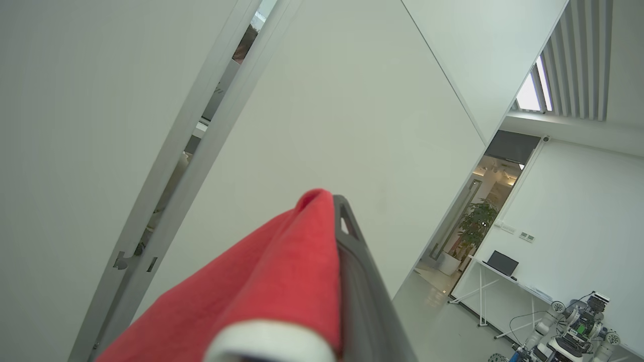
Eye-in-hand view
For this image, determine the depth of the spot at (215, 80). Round it.
36 cm
How far is the spot at (315, 85) from me, looking through this camera? Round it.
43 cm
Please determine whether the spot at (411, 302) is closer to the camera than the spot at (384, 137). Write 1 for yes and 0 for no.
0
Distance of the spot at (550, 269) relative to the spot at (384, 137)? Round it.
292 cm
As seen in the photo, which lies farther from the camera: the spot at (333, 100) or the spot at (66, 118)?
The spot at (333, 100)
